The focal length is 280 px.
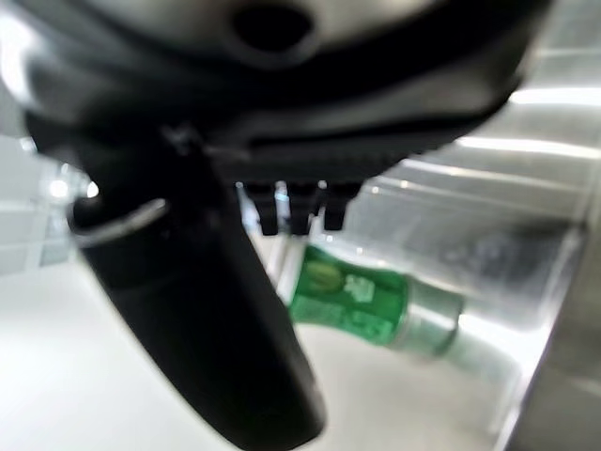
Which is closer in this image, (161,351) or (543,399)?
(161,351)

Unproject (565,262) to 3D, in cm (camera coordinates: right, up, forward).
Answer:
(16.7, -1.7, 17.7)

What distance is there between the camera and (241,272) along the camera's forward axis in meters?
0.065

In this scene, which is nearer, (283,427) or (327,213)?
(283,427)

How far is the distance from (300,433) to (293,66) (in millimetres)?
94

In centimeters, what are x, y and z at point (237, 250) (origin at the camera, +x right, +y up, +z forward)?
(-1.4, -0.3, 6.5)

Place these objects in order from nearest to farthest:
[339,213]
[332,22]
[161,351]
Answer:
[332,22]
[161,351]
[339,213]

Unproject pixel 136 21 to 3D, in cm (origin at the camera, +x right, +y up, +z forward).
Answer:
(-2.4, 3.2, 4.2)

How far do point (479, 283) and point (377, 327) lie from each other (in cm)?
10.5

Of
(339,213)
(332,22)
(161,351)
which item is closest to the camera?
(332,22)

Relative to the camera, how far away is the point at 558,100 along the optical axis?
190mm

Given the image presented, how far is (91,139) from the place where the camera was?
0.056 meters

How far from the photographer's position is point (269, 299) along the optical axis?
0.072 metres

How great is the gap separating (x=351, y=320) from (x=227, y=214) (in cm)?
12.5

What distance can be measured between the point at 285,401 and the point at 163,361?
3.5 centimetres

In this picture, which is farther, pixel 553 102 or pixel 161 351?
pixel 553 102

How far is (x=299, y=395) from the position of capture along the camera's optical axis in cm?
8.0

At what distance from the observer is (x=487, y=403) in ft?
0.591

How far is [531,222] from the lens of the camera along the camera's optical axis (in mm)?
196

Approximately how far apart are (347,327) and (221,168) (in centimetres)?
12.9

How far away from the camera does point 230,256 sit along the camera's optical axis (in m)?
0.064

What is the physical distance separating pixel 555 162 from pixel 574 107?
0.036m

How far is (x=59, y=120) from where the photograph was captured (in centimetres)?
5.3
